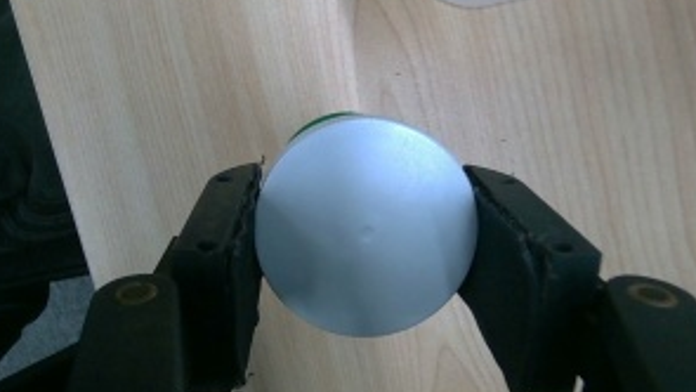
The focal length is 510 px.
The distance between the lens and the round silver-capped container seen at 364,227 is 9 centimeters.
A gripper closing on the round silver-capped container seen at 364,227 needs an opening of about 4 centimeters.
